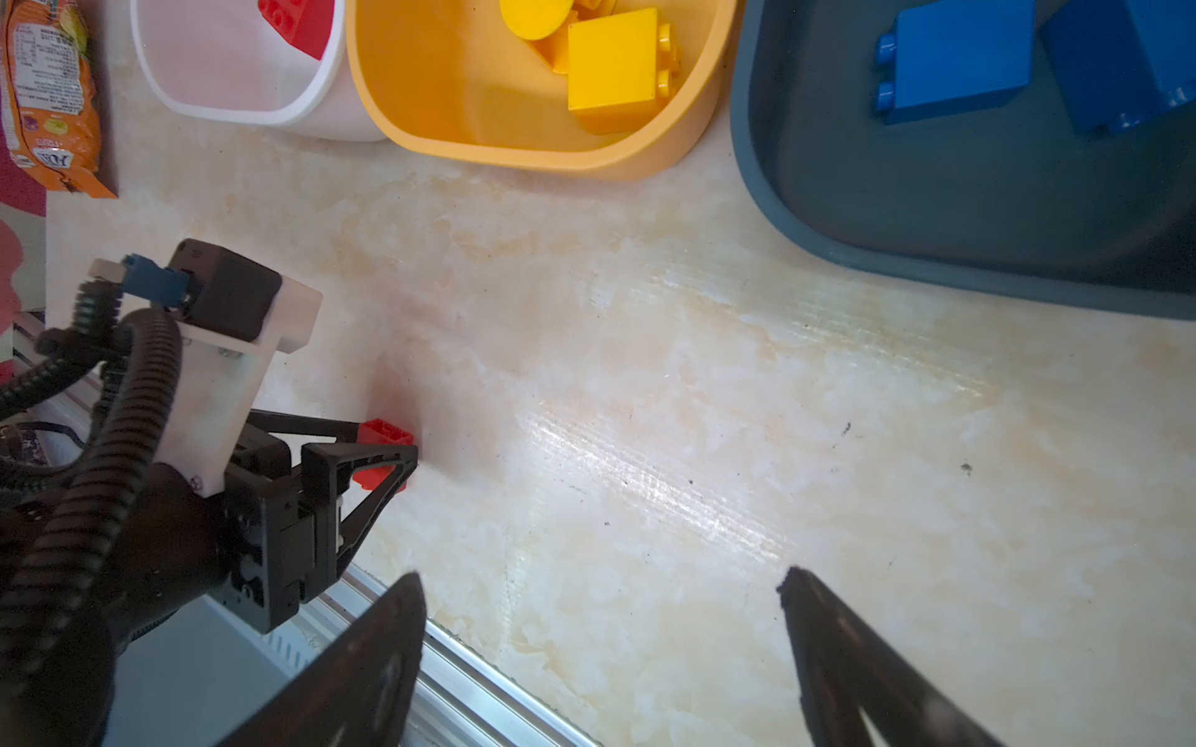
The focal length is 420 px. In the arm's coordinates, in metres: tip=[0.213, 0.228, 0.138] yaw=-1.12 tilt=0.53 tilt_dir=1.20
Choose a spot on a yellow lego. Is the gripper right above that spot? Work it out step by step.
Yellow lego: at (625, 55)
Going straight down, the gripper lands at: (690, 443)
Error right in the image ≈ -0.023 m
Error up in the image ≈ 0.158 m
Image right, in the arm's axes = (cos(yaw), sin(yaw)) = (cos(-1.12), sin(-1.12)) = (0.436, -0.900)
Image up, in the arm's axes = (-sin(yaw), cos(yaw)) = (0.900, 0.436)
Move = error right · image right + error up · image up = -0.023 · (0.436, -0.900) + 0.158 · (0.900, 0.436) = (0.132, 0.090) m
Target = tip + move = (0.213, 0.228) + (0.132, 0.090) = (0.345, 0.318) m
Length of the move = √(0.132² + 0.090²) = 0.160 m
Lined up (within 0.02 m)? 0.160 ≥ 0.02, so no
